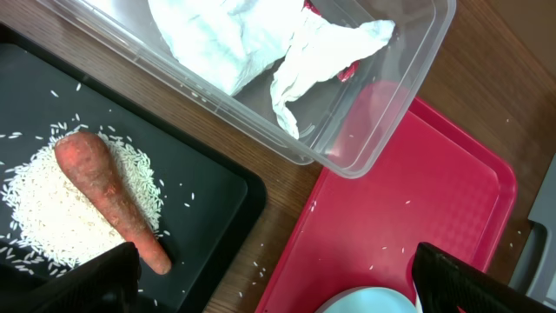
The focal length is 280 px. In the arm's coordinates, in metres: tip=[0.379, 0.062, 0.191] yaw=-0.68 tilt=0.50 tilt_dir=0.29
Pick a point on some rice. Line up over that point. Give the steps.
Rice: at (49, 204)
Spot straight below the gripper: (218, 181)
Error right in the image ≈ -0.145 m
Error up in the image ≈ -0.016 m
Image right, in the arm's axes = (cos(yaw), sin(yaw)) = (cos(-0.68), sin(-0.68)) = (0.778, -0.629)
Image up, in the arm's axes = (-sin(yaw), cos(yaw)) = (0.629, 0.778)
Move = error right × image right + error up × image up = -0.145 × (0.778, -0.629) + (-0.016) × (0.629, 0.778) = (-0.123, 0.079) m
New position = tip + move = (0.379, 0.062) + (-0.123, 0.079) = (0.256, 0.141) m
Length of the move = √((-0.123)² + 0.079²) = 0.146 m
Lined up before moving (within 0.02 m)? 0.146 ≥ 0.02, so no
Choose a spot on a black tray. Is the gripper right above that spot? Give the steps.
Black tray: at (209, 226)
Spot straight below the gripper: (218, 181)
Error right in the image ≈ -0.009 m
Error up in the image ≈ -0.046 m
Image right, in the arm's axes = (cos(yaw), sin(yaw)) = (cos(-0.68), sin(-0.68)) = (0.778, -0.629)
Image up, in the arm's axes = (-sin(yaw), cos(yaw)) = (0.629, 0.778)
Move = error right × image right + error up × image up = -0.009 × (0.778, -0.629) + (-0.046) × (0.629, 0.778) = (-0.036, -0.030) m
New position = tip + move = (0.379, 0.062) + (-0.036, -0.030) = (0.343, 0.032) m
Length of the move = √((-0.036)² + (-0.030)²) = 0.047 m
Lined up (within 0.02 m)? 0.047 ≥ 0.02, so no
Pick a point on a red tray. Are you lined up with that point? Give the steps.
Red tray: at (433, 196)
Spot straight below the gripper: (218, 181)
Error right in the image ≈ 0.279 m
Error up in the image ≈ -0.027 m
Image right, in the arm's axes = (cos(yaw), sin(yaw)) = (cos(-0.68), sin(-0.68)) = (0.778, -0.629)
Image up, in the arm's axes = (-sin(yaw), cos(yaw)) = (0.629, 0.778)
Move = error right × image right + error up × image up = 0.279 × (0.778, -0.629) + (-0.027) × (0.629, 0.778) = (0.200, -0.196) m
New position = tip + move = (0.379, 0.062) + (0.200, -0.196) = (0.579, -0.134) m
Length of the move = √(0.200² + (-0.196)²) = 0.280 m
Lined up (within 0.02 m)? 0.280 ≥ 0.02, so no
